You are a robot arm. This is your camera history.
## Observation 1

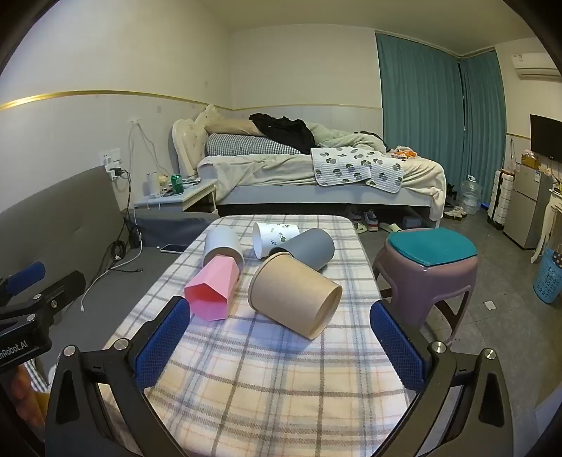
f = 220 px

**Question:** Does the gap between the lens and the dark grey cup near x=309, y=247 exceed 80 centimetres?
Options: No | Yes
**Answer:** No

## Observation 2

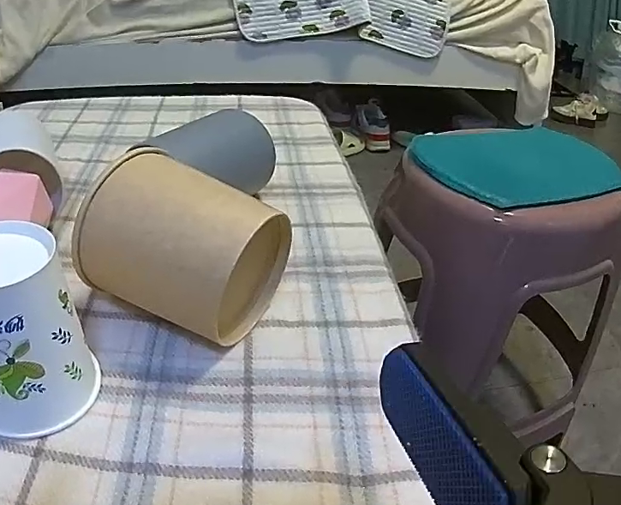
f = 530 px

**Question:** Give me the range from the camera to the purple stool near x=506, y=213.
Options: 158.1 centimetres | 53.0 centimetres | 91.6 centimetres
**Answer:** 53.0 centimetres

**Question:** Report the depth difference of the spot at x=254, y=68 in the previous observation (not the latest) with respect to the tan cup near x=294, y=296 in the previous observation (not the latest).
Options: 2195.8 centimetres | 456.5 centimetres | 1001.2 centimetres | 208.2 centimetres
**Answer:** 208.2 centimetres

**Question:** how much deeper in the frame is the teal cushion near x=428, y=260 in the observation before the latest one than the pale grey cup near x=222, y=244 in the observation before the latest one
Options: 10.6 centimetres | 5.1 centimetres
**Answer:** 10.6 centimetres

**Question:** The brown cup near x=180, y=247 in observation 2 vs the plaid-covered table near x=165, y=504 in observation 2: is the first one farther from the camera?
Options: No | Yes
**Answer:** Yes

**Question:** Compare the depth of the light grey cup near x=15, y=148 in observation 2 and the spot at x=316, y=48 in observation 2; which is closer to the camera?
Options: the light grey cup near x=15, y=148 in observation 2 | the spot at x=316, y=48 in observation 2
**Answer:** the light grey cup near x=15, y=148 in observation 2

